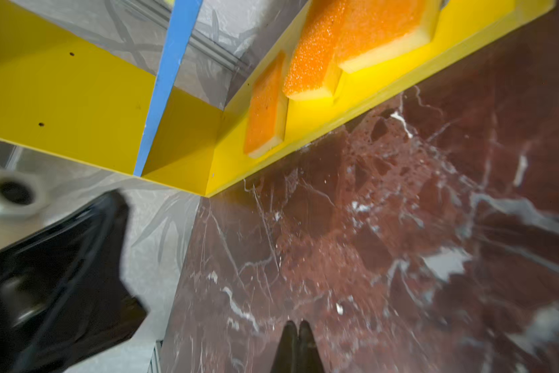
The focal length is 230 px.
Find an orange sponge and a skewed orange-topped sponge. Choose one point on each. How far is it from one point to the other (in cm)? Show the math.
Orange sponge: at (269, 102), depth ≈ 27.7 cm
Skewed orange-topped sponge: at (387, 28), depth ≈ 14.9 cm
Difference in the image plane ≈ 9.2 cm
Depth difference = 27.7 - 14.9 = 12.8 cm
Total distance = √(difference in the image plane² + depth difference²) = √(9.2² + 12.8²) = 15.8 cm
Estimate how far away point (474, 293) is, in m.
0.106
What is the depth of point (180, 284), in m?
0.522
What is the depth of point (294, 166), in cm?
25.9
